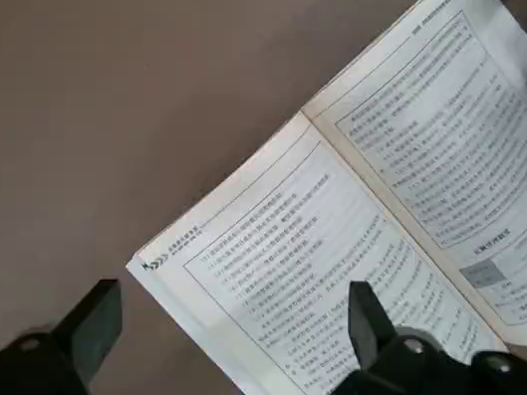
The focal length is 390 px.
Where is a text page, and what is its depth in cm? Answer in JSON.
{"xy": [252, 271], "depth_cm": 24.0}
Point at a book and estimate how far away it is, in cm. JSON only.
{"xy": [418, 180], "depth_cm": 25.6}
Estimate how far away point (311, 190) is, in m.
0.244
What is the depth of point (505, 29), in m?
0.282
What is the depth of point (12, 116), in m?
0.256
